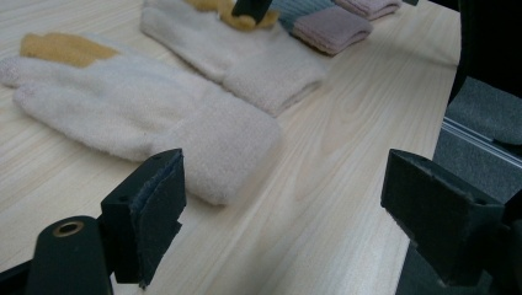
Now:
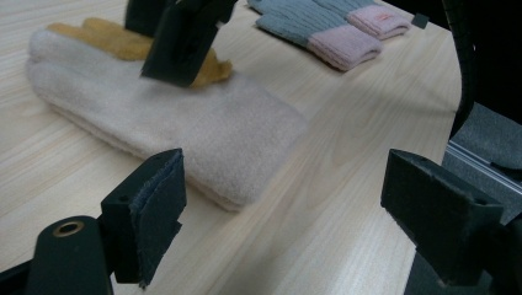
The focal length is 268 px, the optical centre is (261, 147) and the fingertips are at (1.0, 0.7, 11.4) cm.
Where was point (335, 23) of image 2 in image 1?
[321, 6]
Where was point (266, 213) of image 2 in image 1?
[253, 207]
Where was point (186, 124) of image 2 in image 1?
[169, 126]
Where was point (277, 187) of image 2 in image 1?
[264, 179]
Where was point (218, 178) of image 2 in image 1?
[199, 174]
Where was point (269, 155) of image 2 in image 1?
[251, 152]
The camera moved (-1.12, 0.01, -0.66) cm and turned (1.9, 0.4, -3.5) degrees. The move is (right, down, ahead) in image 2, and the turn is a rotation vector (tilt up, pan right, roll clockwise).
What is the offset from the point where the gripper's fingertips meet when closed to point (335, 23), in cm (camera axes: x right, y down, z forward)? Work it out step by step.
Same point in image 1: (321, 6)
Lens distortion: small
Without the rotation = (321, 6) rotated by (-1.9, -0.4, 3.5) degrees = (326, 21)
Parallax in x = 326 − 335 = -9 px, too small to triangulate
Estimated depth ≈ 30.9 cm
Right of the camera = (x − centre x) × depth / focal length = (335 − 261) × 30.9 / 268 = 8.5 cm
Down from the camera = (y − centre y) × depth / focal length = (23 − 147) × 30.9 / 268 = -14.3 cm
From the fingertips = (right, down, depth) − fingertips = (8.5, -14.3, 30.9) − (1.0, 0.7, 11.4) = (7.5, -15.0, 19.5) cm
Would the fingertips close on that exact spot? no
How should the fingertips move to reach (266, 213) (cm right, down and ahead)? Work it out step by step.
Same point in image 1: (253, 207)
Lens distortion: small
Without the rotation = (253, 207) rotated by (-1.9, -0.4, 3.5) degrees = (247, 216)
Parallax in x = 247 − 266 = -19 px
Pixels from centre = 247 − 261 = -14 px
Depth = (focal length × move right − pixels from centre × move ahead) / parallax = (268 × (-1.12) − (-14) × (-0.66)) / (-19) = (-300.16 − 9.24) / (-19) = -309.4 / (-19) = 16.3 cm
Right of the camera = (x − centre x) × depth / focal length = (266 − 261) × 16.3 / 268 = 0.3 cm
Down from the camera = (y − centre y) × depth / focal length = (213 − 147) × 16.3 / 268 = 4.0 cm
From the fingertips = (right, down, depth) − fingertips = (0.3, 4.0, 16.3) − (1.0, 0.7, 11.4) = (-0.7, 3.3, 4.9) cm
Would the fingertips close on that exact spot? no
